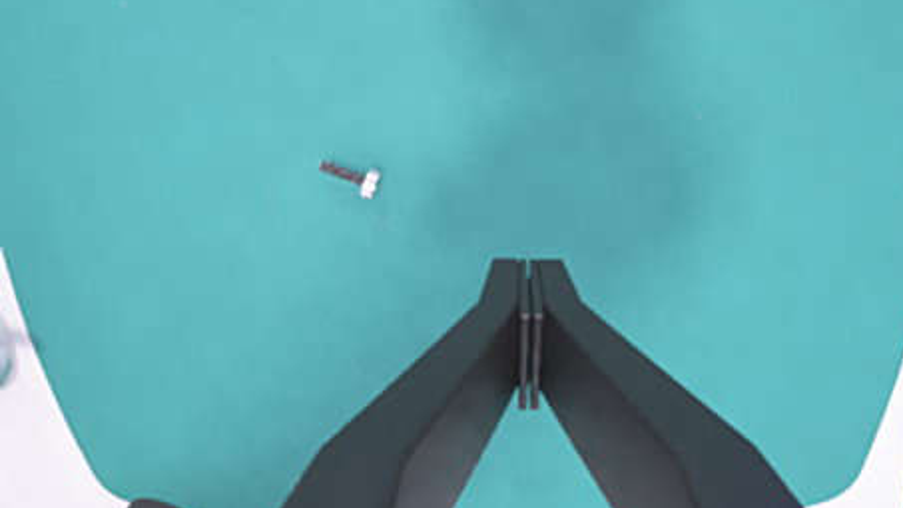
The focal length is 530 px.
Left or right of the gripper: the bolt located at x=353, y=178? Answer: The bolt located at x=353, y=178? left.
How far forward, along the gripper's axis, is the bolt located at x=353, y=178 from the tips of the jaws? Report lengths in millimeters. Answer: It's 46 mm.
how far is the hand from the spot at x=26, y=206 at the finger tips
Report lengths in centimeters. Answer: I estimate 23.3 cm.
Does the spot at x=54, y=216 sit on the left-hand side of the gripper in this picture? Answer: Yes.
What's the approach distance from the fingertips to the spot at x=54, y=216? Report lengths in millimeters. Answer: Something like 50 mm.
